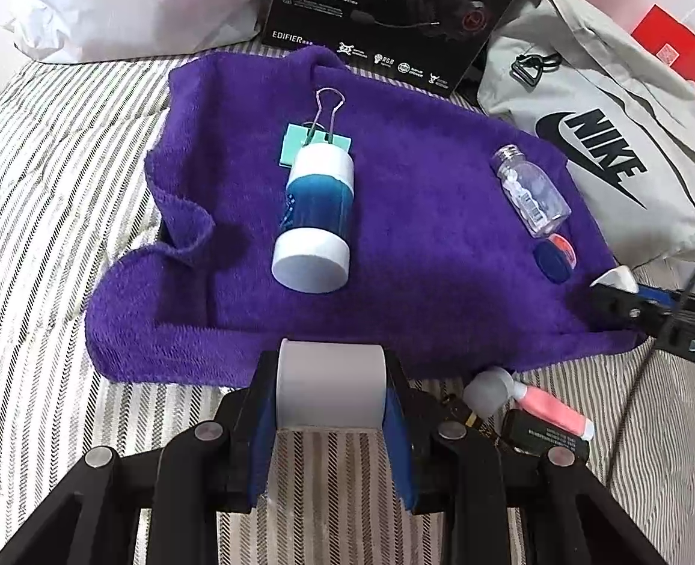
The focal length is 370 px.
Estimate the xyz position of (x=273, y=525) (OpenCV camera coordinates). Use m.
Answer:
(-0.029, 0.102, 0.129)

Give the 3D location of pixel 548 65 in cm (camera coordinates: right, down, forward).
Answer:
(20.7, -21.6, 28.6)

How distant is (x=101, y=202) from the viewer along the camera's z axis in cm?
16.8

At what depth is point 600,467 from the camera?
19.7 centimetres

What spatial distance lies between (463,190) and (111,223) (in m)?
0.242

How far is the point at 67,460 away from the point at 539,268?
1.038ft

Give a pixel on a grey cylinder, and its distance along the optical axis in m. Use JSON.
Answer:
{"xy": [331, 385], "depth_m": 0.100}

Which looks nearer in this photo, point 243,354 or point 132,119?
point 243,354

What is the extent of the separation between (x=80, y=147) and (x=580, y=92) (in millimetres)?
428

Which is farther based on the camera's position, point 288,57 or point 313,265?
point 288,57

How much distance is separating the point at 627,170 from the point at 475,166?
170 mm

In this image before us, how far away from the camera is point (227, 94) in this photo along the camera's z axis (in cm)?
20.8

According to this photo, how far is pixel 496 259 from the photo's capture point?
0.799ft

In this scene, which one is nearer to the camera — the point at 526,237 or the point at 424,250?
the point at 424,250

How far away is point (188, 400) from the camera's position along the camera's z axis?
0.142 metres

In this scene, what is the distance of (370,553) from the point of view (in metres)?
0.134

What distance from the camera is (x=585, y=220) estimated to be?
0.910 feet

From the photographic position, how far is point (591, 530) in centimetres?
5.0
